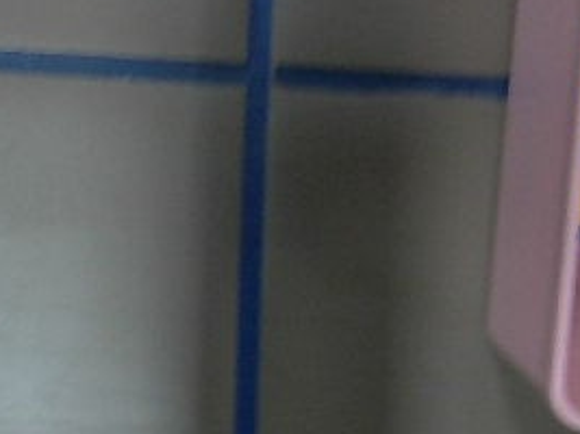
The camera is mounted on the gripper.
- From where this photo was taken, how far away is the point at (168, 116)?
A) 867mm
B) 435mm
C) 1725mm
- B) 435mm
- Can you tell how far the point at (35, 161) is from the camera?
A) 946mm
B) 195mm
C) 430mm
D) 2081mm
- C) 430mm
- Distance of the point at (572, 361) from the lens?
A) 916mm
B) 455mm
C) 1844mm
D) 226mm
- B) 455mm
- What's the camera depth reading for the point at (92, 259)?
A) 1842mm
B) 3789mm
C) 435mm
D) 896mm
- C) 435mm
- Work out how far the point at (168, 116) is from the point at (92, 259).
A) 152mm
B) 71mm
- B) 71mm
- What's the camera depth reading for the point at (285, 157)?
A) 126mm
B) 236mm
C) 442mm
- C) 442mm
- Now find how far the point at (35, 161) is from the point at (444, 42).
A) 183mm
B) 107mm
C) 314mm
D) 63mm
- A) 183mm
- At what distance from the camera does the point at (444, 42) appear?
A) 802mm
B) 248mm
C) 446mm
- C) 446mm
